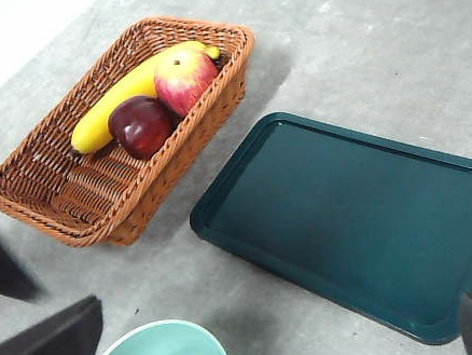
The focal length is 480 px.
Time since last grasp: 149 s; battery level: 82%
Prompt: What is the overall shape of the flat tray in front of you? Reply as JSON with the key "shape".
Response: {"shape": "rectangle with rounded corners"}

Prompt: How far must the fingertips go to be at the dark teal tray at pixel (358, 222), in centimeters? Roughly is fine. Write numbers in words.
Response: thirty-one centimetres

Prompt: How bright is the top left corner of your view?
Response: Very bright, washed out white

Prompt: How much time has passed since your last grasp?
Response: It has been 149 seconds since my last grasp.

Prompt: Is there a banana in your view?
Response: Yes, there is.

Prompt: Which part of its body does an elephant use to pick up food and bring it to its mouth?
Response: An elephant uses its trunk to pick up food.

